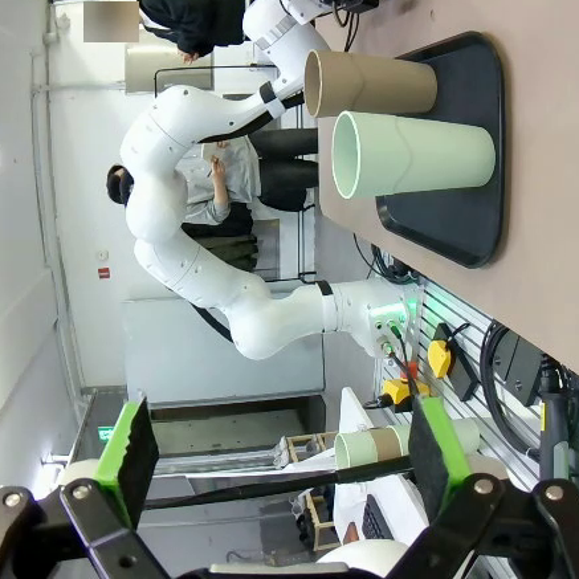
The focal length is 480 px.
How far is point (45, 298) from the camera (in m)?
4.27
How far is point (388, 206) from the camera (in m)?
0.75
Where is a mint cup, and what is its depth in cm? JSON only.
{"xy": [383, 154], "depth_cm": 42.6}
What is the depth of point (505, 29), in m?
0.40
